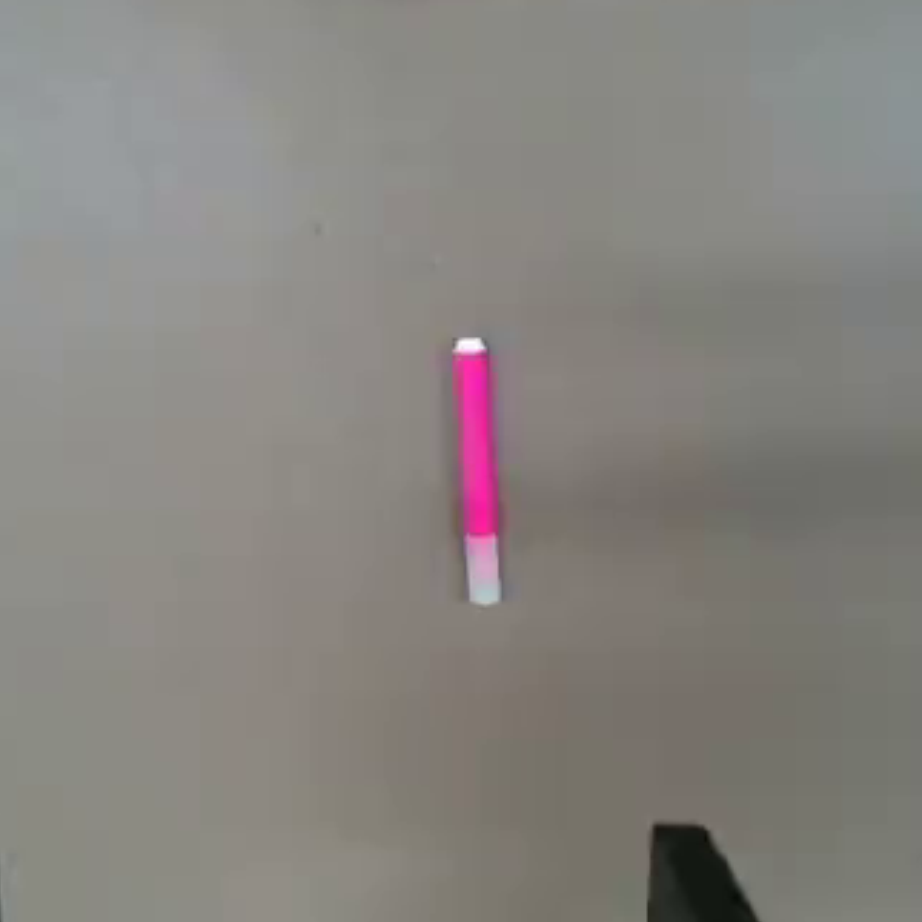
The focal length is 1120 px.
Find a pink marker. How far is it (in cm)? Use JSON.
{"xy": [471, 350], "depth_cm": 53.5}
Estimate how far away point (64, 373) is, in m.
0.55
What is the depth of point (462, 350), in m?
0.54
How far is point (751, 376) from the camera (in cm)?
54.3
